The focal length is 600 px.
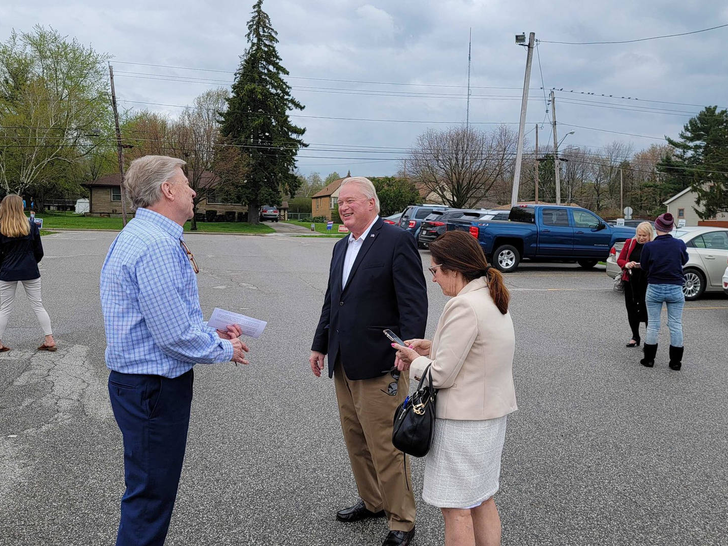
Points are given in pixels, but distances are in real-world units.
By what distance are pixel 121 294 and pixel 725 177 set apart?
5575 centimetres

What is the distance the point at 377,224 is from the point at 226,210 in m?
63.3

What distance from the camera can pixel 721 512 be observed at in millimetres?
3685

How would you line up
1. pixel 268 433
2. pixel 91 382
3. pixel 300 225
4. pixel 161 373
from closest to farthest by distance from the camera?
pixel 161 373 < pixel 268 433 < pixel 91 382 < pixel 300 225

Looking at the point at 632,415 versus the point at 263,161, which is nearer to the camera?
the point at 632,415

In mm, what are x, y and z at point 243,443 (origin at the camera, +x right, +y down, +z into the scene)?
(-924, 1308, 4622)

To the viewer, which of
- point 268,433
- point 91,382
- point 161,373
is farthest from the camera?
point 91,382

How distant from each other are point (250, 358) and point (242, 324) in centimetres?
454

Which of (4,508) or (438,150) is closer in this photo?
(4,508)

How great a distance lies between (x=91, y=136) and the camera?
50.6 m

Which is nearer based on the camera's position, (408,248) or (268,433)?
(408,248)

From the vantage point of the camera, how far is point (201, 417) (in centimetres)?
518

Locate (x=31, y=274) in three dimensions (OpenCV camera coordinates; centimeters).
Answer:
(-398, 2, 717)

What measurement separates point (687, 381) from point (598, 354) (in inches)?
51.8

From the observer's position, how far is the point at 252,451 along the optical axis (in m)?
4.46

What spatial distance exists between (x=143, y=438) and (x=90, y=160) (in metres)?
60.3

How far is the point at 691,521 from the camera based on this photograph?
11.7ft

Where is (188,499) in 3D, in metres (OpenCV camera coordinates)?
(-1.08, 1.40, 3.71)

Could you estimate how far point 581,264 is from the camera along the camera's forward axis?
1974 centimetres

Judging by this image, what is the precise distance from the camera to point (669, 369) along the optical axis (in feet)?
23.9

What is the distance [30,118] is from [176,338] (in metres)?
52.3

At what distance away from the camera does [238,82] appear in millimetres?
48589

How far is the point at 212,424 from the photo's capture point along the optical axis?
5019mm
